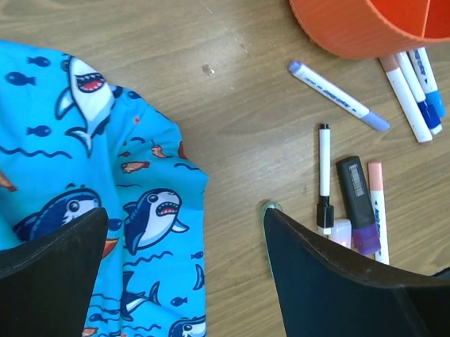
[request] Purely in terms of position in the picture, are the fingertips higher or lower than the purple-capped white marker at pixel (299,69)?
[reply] lower
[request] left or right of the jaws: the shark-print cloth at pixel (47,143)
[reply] left
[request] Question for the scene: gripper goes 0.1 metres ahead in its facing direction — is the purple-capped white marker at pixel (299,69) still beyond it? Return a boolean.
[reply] true
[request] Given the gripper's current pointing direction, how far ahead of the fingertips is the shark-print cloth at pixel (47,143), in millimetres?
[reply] 82
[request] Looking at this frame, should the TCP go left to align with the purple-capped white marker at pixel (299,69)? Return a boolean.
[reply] false
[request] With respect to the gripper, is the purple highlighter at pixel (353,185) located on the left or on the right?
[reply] right
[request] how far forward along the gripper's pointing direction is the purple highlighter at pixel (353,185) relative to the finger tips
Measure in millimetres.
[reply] 110
